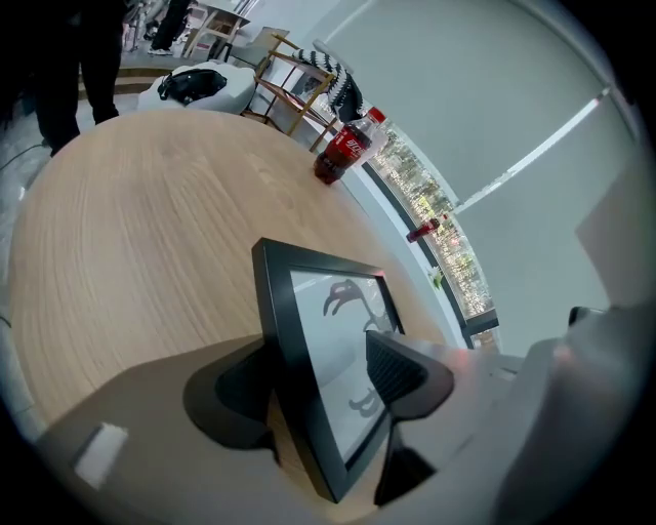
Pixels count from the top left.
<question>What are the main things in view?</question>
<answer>A round wooden table, a black picture frame, bottles of dark soda, chairs, a black bag and part of a person.</answer>
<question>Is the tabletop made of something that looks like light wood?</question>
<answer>Yes, it does.</answer>
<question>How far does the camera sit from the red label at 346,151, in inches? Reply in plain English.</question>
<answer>The red label at 346,151 sits about 9.1 inches away.</answer>
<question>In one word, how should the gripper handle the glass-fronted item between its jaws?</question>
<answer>Gently</answer>
